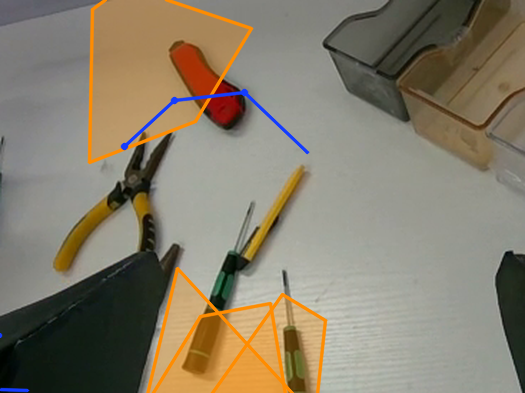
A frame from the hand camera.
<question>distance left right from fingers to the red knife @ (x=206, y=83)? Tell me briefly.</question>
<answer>That's 4.6 inches left.</answer>
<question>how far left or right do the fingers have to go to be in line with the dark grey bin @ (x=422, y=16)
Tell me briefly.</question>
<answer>I'd say 3.5 inches right.</answer>
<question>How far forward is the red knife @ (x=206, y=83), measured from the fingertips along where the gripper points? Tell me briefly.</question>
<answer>Around 13.7 inches forward.</answer>
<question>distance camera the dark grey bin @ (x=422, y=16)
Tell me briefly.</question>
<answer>I'd estimate 21.0 inches.</answer>
